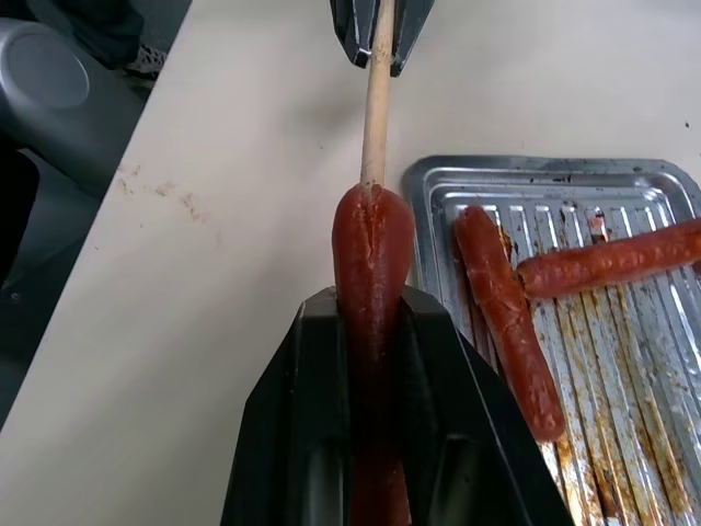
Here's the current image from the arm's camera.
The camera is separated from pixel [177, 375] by 6.0 inches.
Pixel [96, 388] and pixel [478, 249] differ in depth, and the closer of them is pixel [96, 388].
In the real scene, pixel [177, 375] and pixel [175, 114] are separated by 4.4 inches, point to point.
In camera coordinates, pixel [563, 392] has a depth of 6.7 inches.
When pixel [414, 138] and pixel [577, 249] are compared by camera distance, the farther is pixel [414, 138].
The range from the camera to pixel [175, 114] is 7.4 inches.
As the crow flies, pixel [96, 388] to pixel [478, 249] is 5.9 inches.
